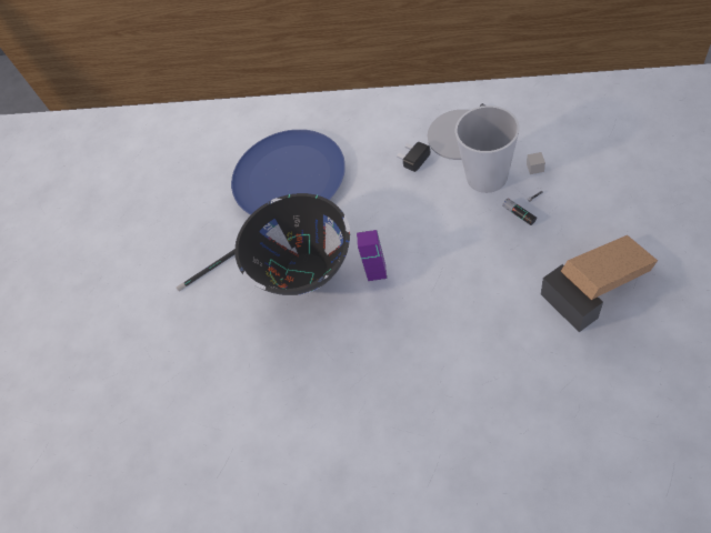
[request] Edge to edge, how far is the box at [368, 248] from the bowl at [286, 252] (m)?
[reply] 0.01
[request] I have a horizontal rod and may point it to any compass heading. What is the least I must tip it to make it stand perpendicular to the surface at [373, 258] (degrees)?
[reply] 0
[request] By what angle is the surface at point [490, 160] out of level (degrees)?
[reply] 83
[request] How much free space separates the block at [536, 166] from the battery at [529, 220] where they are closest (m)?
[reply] 0.06
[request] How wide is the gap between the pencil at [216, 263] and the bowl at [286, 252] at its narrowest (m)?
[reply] 0.05
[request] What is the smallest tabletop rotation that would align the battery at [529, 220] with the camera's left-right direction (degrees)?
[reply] 48
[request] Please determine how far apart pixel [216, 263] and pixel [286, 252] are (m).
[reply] 0.11
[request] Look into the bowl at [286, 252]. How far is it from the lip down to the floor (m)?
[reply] 0.08
